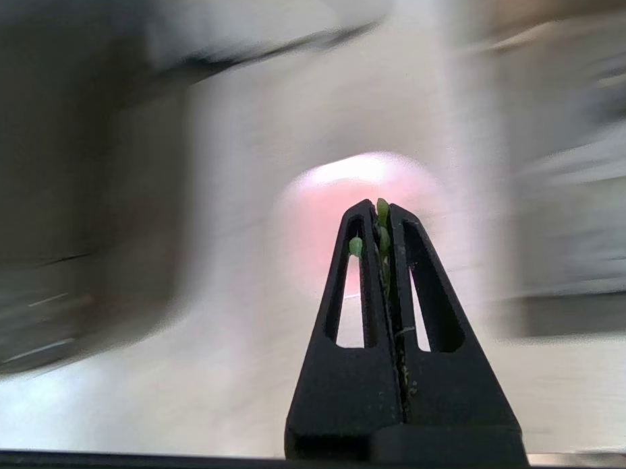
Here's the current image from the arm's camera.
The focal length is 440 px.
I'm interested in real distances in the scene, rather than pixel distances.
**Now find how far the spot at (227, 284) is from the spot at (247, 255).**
3.6 centimetres

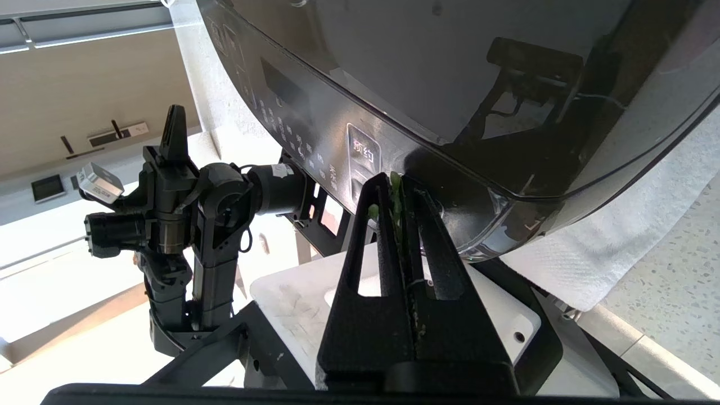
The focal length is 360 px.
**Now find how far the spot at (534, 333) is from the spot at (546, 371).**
3.4 centimetres

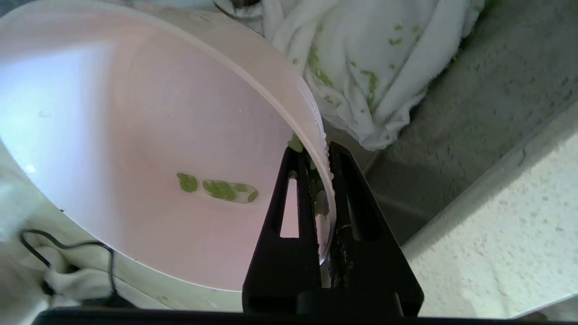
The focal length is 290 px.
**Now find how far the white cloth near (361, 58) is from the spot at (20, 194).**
48.9 centimetres

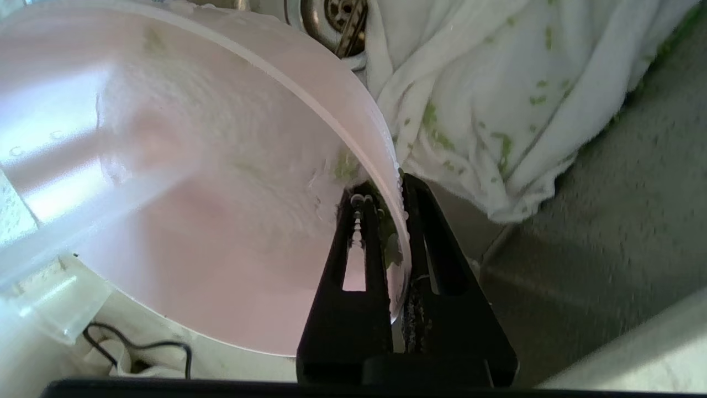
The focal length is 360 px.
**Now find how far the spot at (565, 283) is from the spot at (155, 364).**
54.3 centimetres

